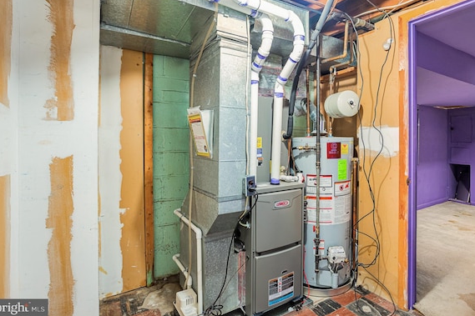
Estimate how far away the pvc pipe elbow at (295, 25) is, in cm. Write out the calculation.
Edges: (289, 10), (303, 39)
True span ≈ 24.6 cm
Span in pixels = √((303 − 289)² + (39 − 10)²) = 32 px
Focal length ≈ 250 px
Distance from the camera = focal length × true span ÷ span in pixels = 250 × 24.6 ÷ 32 = 192.2 cm
